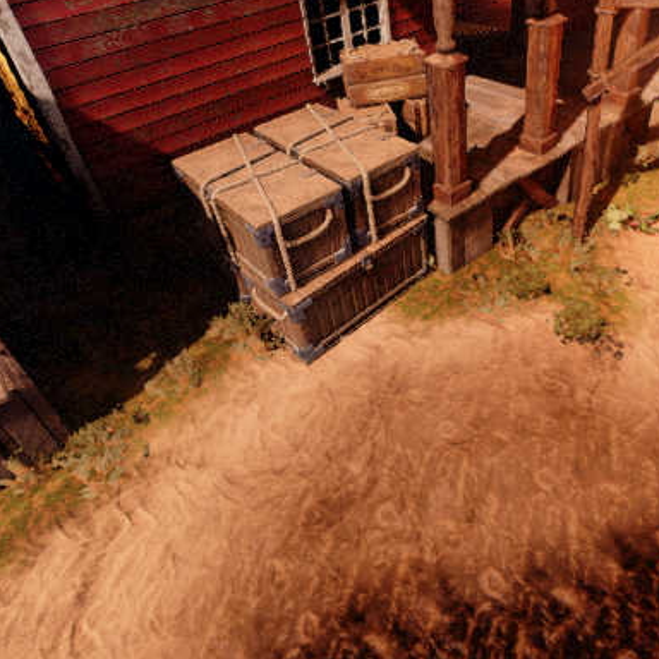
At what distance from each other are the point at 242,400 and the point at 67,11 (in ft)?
14.4

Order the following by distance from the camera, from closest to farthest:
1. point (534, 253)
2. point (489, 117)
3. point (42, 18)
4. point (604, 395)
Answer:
point (604, 395) → point (42, 18) → point (534, 253) → point (489, 117)

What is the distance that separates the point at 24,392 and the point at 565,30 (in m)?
10.8

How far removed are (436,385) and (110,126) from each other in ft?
15.5

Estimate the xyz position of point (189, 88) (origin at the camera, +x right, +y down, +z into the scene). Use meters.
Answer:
(-1.69, -2.97, 6.66)

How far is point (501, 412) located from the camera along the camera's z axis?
529cm

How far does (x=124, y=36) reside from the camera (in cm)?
601

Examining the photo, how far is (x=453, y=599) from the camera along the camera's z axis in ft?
14.0

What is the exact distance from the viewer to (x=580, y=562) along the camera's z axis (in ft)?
13.9

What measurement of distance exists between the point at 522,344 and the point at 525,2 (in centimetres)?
714

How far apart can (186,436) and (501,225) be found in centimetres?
472

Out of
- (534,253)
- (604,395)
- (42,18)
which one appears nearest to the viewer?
(604,395)

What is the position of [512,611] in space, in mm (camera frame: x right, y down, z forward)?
(1349, 2017, 4118)

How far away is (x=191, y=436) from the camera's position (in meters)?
5.81

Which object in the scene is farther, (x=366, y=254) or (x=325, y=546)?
(x=366, y=254)

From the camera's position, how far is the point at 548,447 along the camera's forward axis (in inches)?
195

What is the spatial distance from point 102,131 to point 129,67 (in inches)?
31.0

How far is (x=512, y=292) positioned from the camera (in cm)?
629

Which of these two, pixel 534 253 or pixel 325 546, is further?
pixel 534 253

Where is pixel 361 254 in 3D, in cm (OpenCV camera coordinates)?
(37, -84, 598)

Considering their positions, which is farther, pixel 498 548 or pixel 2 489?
pixel 2 489

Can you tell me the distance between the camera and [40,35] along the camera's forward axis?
18.4 feet

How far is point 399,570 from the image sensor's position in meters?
4.48
